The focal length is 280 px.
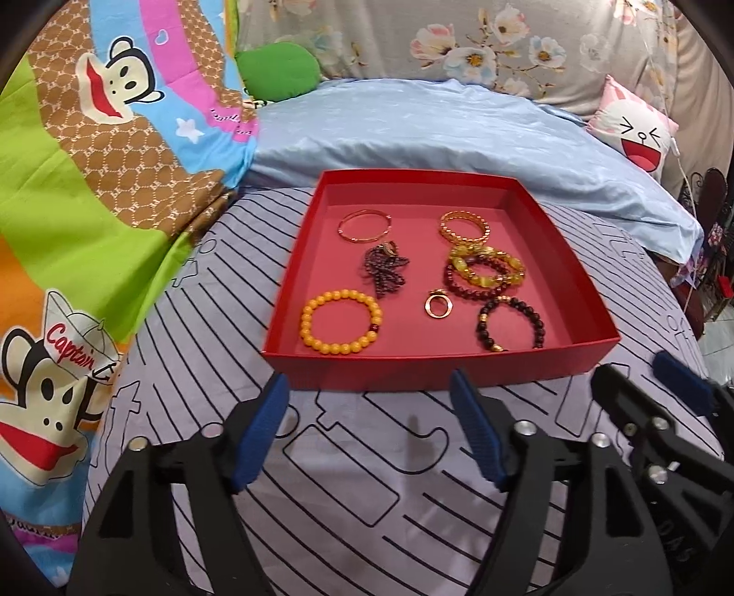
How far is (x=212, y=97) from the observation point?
1.404ft

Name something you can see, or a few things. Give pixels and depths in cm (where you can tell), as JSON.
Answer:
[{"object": "gold ring", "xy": [438, 306]}, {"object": "thin gold bangle", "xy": [364, 226]}, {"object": "light blue quilt", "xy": [436, 133], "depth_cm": 43.9}, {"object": "dark bead bracelet", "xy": [511, 323]}, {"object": "pink-and-white face pillow", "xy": [637, 133]}, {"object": "red tray", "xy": [413, 367], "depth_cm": 15.1}]

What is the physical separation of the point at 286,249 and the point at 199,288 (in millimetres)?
101

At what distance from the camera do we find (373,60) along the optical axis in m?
0.823

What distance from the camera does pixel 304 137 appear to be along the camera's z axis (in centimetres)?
42.1

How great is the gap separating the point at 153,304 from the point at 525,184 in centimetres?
56.4

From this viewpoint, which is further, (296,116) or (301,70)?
(301,70)

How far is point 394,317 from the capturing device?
223 millimetres

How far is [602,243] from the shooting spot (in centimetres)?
28.5

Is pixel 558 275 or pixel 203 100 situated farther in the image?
pixel 203 100

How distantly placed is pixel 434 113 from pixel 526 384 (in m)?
0.623

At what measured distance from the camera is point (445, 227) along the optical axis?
284mm

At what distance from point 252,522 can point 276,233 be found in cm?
28.4

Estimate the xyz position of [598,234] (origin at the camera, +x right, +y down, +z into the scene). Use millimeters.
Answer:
(335, -93, 300)

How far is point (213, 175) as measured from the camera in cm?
34.4

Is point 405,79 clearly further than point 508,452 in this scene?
Yes

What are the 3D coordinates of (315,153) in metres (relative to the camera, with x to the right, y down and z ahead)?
(-0.083, -0.235, 0.412)

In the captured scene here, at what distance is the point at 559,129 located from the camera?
2.088ft
